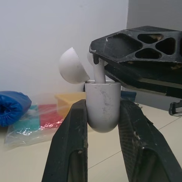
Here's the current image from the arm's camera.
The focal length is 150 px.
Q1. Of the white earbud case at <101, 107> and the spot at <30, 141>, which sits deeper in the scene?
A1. The spot at <30, 141> lies farther out.

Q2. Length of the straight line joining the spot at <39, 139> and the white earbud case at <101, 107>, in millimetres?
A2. About 367 mm, straight-line.

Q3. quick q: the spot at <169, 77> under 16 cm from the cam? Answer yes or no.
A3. Yes

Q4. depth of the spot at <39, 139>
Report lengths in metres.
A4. 0.395 m or so.

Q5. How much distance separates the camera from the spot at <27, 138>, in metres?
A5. It's 0.381 m away.

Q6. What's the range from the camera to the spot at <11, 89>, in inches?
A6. It's roughly 21.7 in from the lens.

